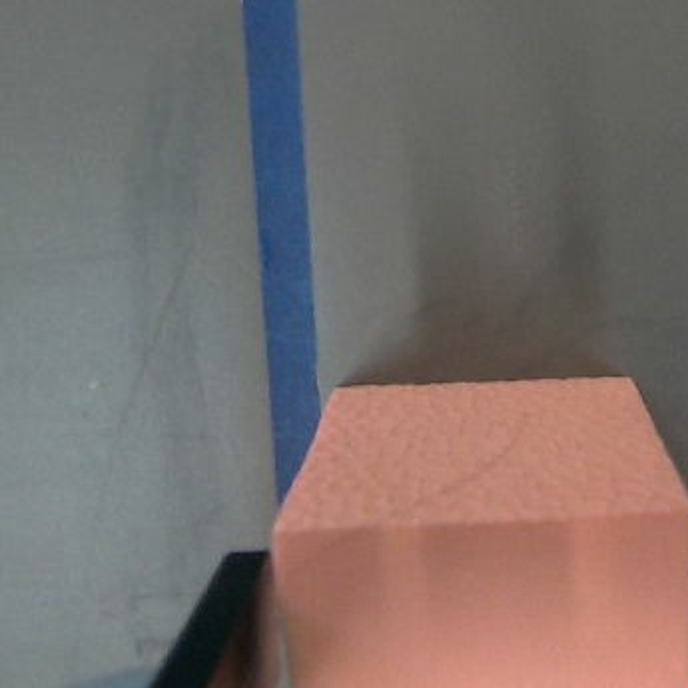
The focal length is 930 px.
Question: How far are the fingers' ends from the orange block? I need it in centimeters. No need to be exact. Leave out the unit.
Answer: 4

